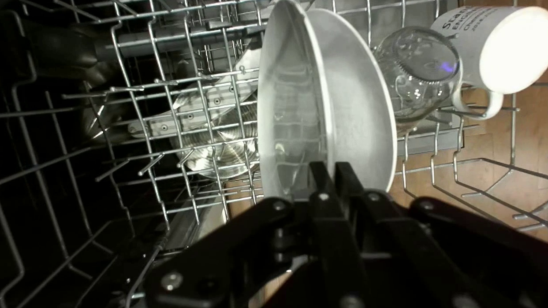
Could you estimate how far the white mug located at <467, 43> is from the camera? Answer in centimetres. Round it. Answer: 32
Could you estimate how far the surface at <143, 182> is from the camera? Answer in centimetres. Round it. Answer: 41
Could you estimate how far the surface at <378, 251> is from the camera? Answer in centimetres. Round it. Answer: 11
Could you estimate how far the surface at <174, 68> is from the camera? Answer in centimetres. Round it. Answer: 41
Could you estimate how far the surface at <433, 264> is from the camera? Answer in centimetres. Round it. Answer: 8
